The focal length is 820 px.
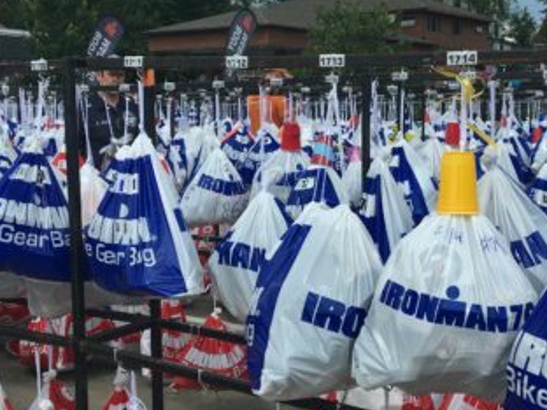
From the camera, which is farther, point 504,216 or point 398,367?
point 504,216

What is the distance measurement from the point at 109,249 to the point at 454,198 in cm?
138

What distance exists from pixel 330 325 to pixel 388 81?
3423 mm

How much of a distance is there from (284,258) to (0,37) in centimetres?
5170

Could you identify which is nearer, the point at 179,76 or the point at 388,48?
the point at 179,76

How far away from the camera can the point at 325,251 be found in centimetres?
224

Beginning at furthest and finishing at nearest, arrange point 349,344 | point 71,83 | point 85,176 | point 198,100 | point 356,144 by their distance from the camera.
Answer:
point 198,100 → point 356,144 → point 85,176 → point 71,83 → point 349,344

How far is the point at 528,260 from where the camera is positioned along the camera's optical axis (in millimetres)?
2353

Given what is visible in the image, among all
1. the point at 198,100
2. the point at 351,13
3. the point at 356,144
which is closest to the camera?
the point at 356,144

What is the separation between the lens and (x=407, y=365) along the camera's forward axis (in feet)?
6.53

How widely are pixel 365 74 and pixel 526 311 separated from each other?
1564mm

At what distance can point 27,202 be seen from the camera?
314 centimetres

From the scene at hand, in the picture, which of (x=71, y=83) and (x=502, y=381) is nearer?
(x=502, y=381)

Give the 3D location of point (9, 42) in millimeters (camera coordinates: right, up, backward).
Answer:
(-16106, 9938, -51344)

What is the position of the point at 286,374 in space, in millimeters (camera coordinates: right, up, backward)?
(36, -450, -2188)

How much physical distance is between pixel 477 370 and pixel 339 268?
463 mm

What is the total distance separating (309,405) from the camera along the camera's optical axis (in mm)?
2544

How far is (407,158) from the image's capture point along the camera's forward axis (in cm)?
401

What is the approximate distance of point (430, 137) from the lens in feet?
17.4

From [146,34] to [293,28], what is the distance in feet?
37.0

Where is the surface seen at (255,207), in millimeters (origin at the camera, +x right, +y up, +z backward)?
(-72, -11, -3312)

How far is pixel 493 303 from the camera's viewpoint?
1937mm

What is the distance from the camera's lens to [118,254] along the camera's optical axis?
2.92 metres
